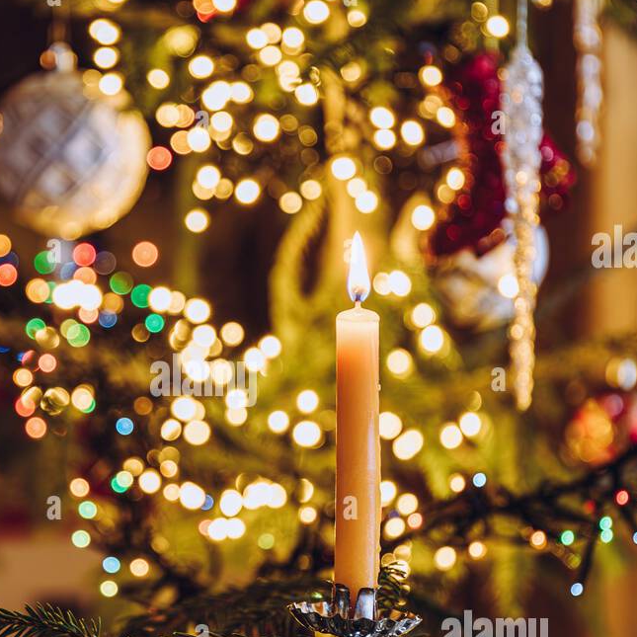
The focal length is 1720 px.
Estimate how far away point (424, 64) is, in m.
0.664
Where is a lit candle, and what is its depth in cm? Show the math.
Pixel: (358, 436)
Edge pixels: (357, 233), (357, 593)
Size in pixels = 593 − 233 = 360 px
Physical size ≈ 9.8 cm
Depth = focal length × physical size ÷ size in pixels = 1720 × 9.8 ÷ 360 = 46.8 cm
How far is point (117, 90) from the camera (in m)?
0.693
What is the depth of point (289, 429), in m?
0.694
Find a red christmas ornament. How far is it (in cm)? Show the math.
Pixel: (486, 161)
Edge pixels: (486, 50), (486, 251)
Size in pixels = 251 − 50 = 201 px
Physical size ≈ 7.5 cm
Depth = focal length × physical size ÷ size in pixels = 1720 × 7.5 ÷ 201 = 64.2 cm
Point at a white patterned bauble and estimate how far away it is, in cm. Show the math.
Pixel: (66, 151)
Edge pixels: (23, 81), (108, 225)
Size in pixels = √((108 − 23)² + (225 − 81)²) = 167 px
Physical size ≈ 6.9 cm
Depth = focal length × physical size ÷ size in pixels = 1720 × 6.9 ÷ 167 = 71.1 cm
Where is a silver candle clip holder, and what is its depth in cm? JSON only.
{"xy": [360, 632], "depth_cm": 45.9}
